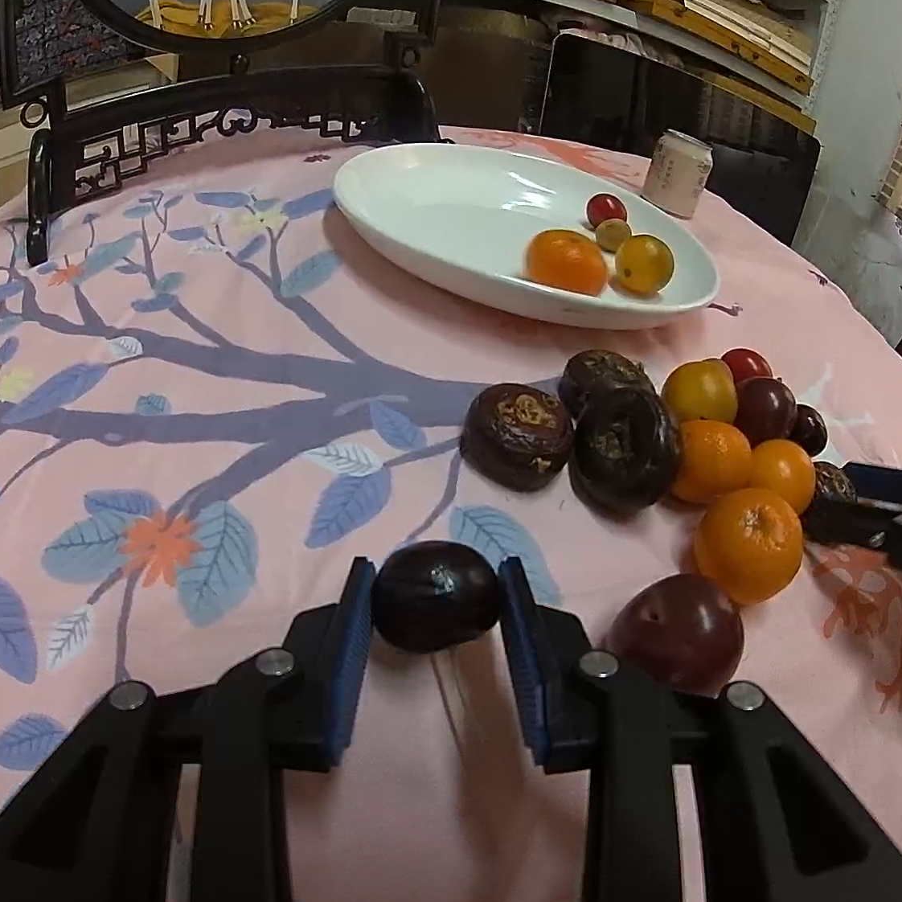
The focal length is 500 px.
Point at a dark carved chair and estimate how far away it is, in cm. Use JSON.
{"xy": [225, 126], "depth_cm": 34.2}
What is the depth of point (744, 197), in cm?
138.2
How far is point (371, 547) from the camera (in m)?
0.149
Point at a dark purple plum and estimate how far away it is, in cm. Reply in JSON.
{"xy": [436, 608], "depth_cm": 10.7}
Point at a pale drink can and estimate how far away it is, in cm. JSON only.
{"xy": [678, 172], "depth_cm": 41.2}
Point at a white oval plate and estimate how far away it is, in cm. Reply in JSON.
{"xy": [434, 207], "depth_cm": 31.9}
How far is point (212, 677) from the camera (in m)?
0.113
